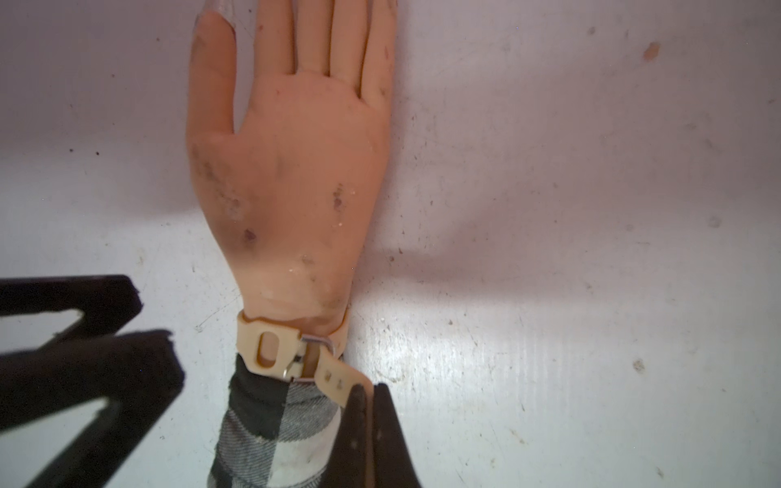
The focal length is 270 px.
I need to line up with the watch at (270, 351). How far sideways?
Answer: left 51 millimeters
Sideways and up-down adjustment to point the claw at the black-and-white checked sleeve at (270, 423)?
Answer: left 49 millimeters, down 32 millimeters
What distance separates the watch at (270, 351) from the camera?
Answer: approx. 124 millimeters
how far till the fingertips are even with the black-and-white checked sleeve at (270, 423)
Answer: approx. 12 millimeters
